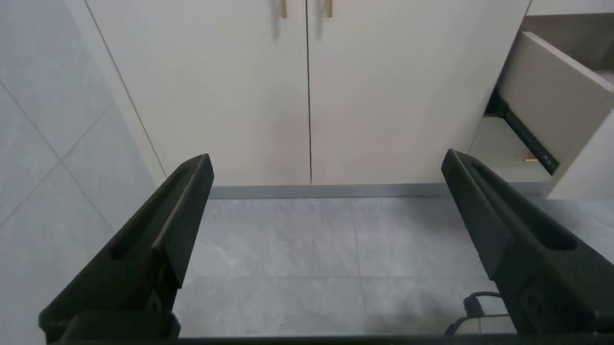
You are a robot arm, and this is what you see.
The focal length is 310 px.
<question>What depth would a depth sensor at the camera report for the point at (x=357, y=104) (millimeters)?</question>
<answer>707 millimetres</answer>
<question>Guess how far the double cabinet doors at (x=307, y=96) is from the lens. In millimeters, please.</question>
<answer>691 millimetres</answer>
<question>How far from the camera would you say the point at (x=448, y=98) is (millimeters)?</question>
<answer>692 millimetres</answer>
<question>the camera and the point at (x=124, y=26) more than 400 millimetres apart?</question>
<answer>yes</answer>
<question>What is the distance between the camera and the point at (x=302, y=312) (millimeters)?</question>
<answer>729 millimetres</answer>
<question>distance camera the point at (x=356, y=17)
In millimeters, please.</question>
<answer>572 millimetres</answer>
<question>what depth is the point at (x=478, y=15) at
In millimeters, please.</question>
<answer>571 millimetres</answer>
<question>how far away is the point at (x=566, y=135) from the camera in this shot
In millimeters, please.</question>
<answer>506 millimetres</answer>
